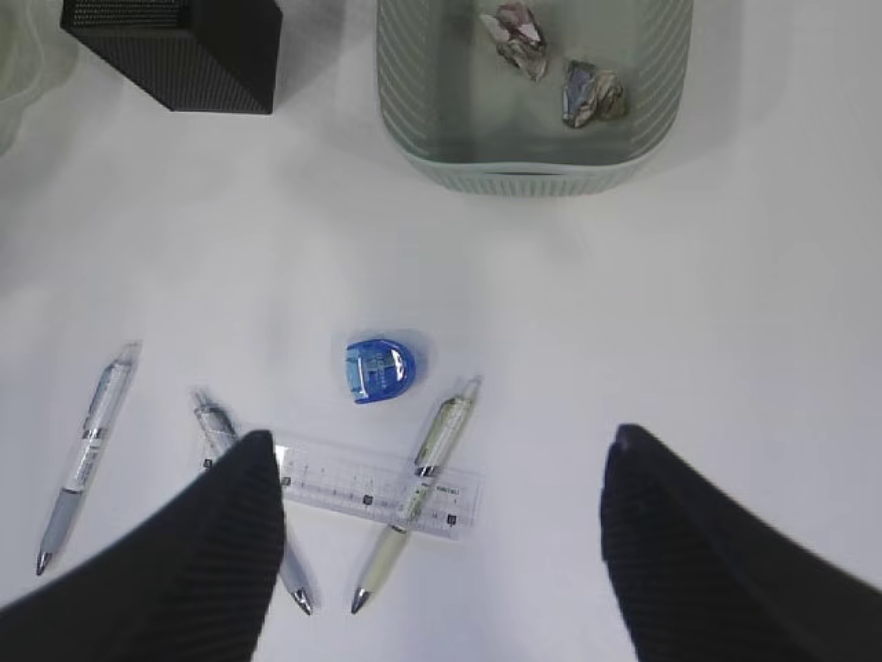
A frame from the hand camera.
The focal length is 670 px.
(1) Should the gripper head right in the camera's view if it wants to get sideways closer to the ruler at pixel (356, 482)?
Solution: no
(2) If the image is covered over from the top downward, is the ruler at pixel (356, 482) hidden before the blue sharpener at pixel (381, 366)?
Solution: no
(3) If the ruler at pixel (356, 482) slid a bit rightward in the camera's view, would the room between it and the gripper become smaller or larger?
Solution: smaller
